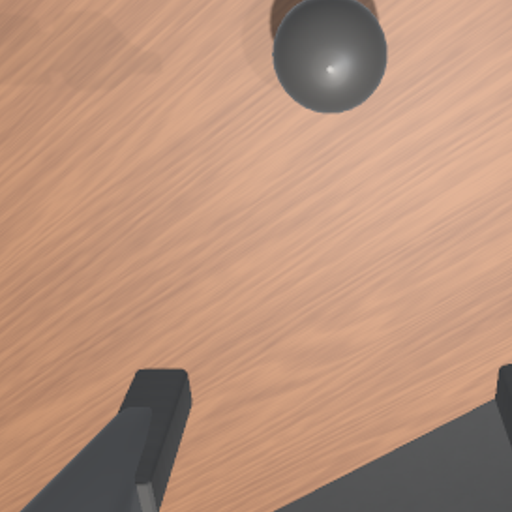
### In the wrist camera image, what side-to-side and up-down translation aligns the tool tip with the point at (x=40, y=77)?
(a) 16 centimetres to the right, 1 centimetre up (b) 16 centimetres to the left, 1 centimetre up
b

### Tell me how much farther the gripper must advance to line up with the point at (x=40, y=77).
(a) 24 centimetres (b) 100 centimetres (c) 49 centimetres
a

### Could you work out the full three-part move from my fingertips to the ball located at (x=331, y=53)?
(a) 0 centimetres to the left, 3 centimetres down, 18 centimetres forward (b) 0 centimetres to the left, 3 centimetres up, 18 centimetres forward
b

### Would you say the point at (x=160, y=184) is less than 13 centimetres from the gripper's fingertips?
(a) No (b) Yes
a

